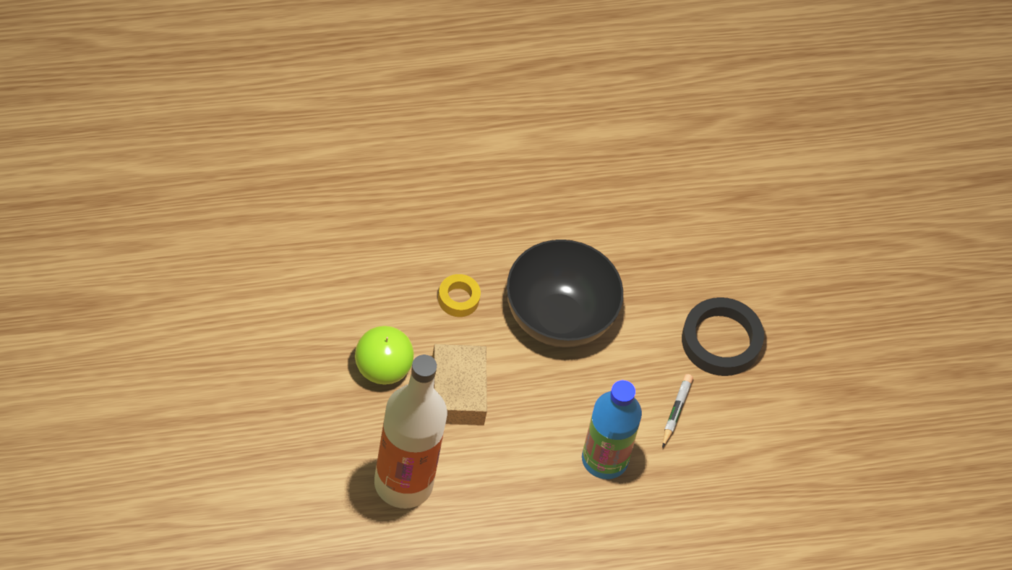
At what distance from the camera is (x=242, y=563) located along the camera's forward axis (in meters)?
4.725

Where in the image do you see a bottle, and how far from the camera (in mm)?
(612, 432), 4736 mm

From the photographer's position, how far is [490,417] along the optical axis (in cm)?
487.1

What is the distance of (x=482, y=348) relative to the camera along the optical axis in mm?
4878

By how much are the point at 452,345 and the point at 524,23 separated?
55.1 cm

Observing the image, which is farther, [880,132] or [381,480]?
[880,132]

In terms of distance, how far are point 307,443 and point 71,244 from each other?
42.2 centimetres

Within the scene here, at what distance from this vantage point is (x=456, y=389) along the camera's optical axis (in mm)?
4842

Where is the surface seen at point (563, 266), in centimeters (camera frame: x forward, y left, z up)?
(497.0, -7.6, 2.4)

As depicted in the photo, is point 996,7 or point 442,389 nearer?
point 442,389

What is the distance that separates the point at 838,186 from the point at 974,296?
0.240 m

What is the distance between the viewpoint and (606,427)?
4.736m

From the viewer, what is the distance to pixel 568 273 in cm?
497.3

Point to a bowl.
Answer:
(564, 292)

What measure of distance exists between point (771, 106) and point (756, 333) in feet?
1.244

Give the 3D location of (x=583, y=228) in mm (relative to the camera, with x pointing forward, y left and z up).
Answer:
(5035, -104, 76)

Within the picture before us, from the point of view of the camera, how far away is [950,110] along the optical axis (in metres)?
5.197

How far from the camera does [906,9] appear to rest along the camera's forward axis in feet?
17.315
